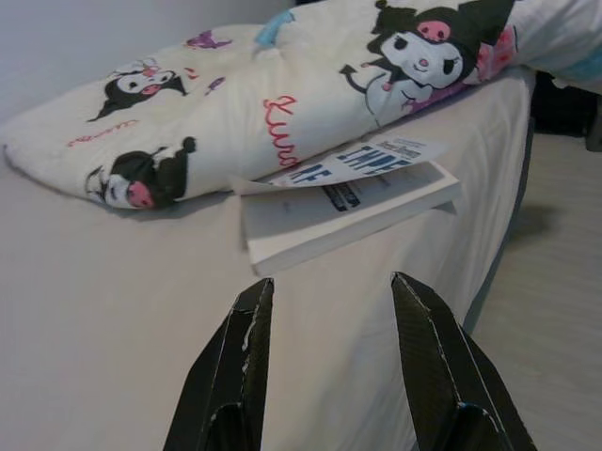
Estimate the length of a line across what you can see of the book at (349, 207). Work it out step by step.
Physical size: about 20.6 cm
Edges: (244, 229), (459, 186)
Apparent size = sqrt((459 - 244)^2 + (229 - 186)^2) = 219 px
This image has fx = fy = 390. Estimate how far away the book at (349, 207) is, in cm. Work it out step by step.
Depth = focal length * physical size / apparent size = 390 * 20.6 / 219 = 36.7 cm
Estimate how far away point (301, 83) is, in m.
0.461
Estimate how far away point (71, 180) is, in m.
0.565
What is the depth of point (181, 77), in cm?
78.4
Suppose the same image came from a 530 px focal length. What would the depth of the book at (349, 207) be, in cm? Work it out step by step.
Depth = focal length * physical size / apparent size = 530 * 20.6 / 219 = 49.9 cm
